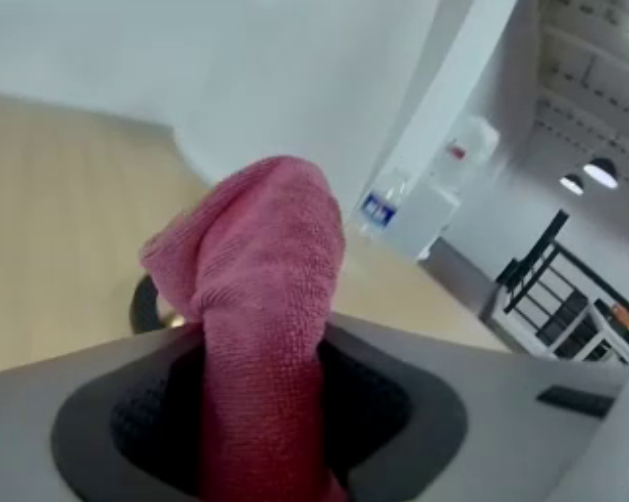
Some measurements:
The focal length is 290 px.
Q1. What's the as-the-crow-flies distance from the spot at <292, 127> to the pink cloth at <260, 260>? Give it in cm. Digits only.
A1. 110.8

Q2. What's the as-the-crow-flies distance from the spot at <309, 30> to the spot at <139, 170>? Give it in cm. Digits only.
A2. 74.6

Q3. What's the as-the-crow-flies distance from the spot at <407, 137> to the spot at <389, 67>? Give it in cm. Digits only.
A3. 32.3

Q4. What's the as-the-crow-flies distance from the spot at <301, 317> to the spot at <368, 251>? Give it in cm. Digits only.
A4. 72.0

